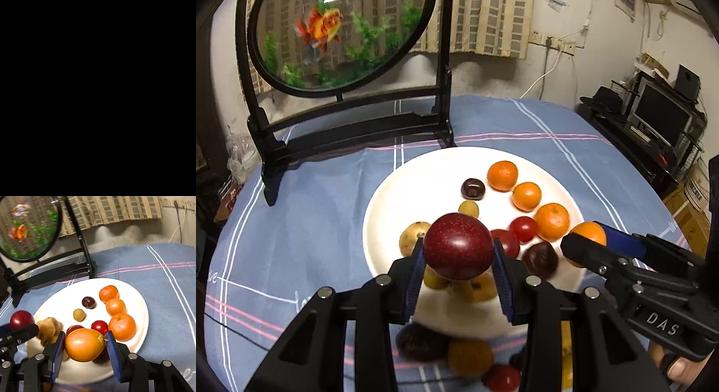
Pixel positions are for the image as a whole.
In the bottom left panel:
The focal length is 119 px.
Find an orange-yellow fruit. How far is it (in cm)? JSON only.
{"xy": [84, 345], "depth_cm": 9.7}
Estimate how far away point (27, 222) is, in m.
0.271
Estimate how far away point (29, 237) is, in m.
0.310
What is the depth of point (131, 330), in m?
0.167
